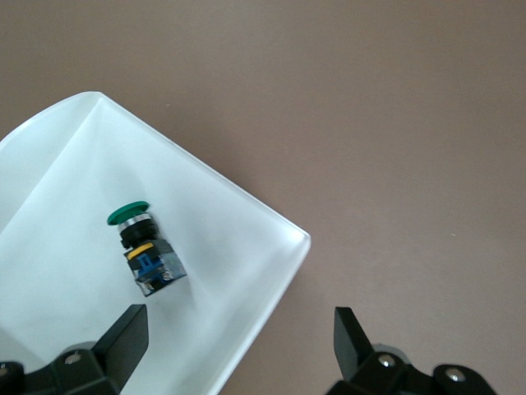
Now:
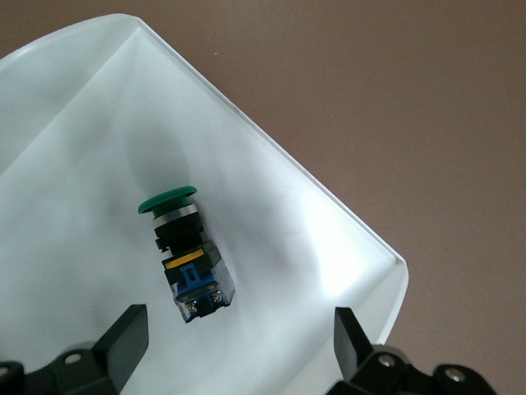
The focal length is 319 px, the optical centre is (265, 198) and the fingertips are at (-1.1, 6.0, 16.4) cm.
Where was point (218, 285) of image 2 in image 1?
[165, 267]
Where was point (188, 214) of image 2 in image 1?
[142, 219]
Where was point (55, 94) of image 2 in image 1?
[45, 155]
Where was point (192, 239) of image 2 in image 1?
[146, 236]
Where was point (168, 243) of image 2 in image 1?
[129, 242]
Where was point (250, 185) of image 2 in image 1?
[189, 195]
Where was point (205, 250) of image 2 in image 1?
[154, 243]
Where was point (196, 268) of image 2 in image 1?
[149, 256]
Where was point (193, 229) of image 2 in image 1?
[146, 229]
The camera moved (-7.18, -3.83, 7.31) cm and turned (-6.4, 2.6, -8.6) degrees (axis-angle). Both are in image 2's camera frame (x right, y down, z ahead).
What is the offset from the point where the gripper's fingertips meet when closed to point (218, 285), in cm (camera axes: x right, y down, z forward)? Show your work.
In image 1: (165, 267)
Lens distortion: small
Without the rotation = (165, 267) rotated by (6.4, -2.6, 8.6) degrees = (144, 215)
Shift in x = 144 - 218 = -74 px
Pixels from centre = 144 - 265 = -121 px
Depth = (focal length * move right - pixels from centre * move ahead) / shift = (319 * (-7.18) - (-121) * 7.31) / (-74) = (-2290.42 - (-884.51)) / (-74) = -1405.91 / (-74) = 19.0 cm
Right of the camera = (x - centre x) * depth / focal length = (218 - 265) * 19.0 / 319 = -2.8 cm
Down from the camera = (y - centre y) * depth / focal length = (285 - 198) * 19.0 / 319 = 5.2 cm
Offset = (right, down, depth) - fingertips = (-2.8, 5.2, 19.0) - (-1.1, 6.0, 16.4) = (-1.7, -0.8, 2.6) cm
Between the fingers? no
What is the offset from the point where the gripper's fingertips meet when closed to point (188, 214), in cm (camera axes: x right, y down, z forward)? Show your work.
In image 1: (142, 219)
Lens distortion: small
Without the rotation = (142, 219) rotated by (6.4, -2.6, 8.6) degrees = (126, 163)
Shift in x = 126 - 188 = -62 px
Pixels from centre = 126 - 265 = -139 px
Depth = (focal length * move right - pixels from centre * move ahead) / shift = (319 * (-7.18) - (-139) * 7.31) / (-62) = (-2290.42 - (-1016.09)) / (-62) = -1274.33 / (-62) = 20.6 cm
Right of the camera = (x - centre x) * depth / focal length = (188 - 265) * 20.6 / 319 = -5.0 cm
Down from the camera = (y - centre y) * depth / focal length = (214 - 198) * 20.6 / 319 = 1.0 cm
Offset = (right, down, depth) - fingertips = (-5.0, 1.0, 20.6) - (-1.1, 6.0, 16.4) = (-3.9, -5.0, 4.2) cm
Between the fingers? no
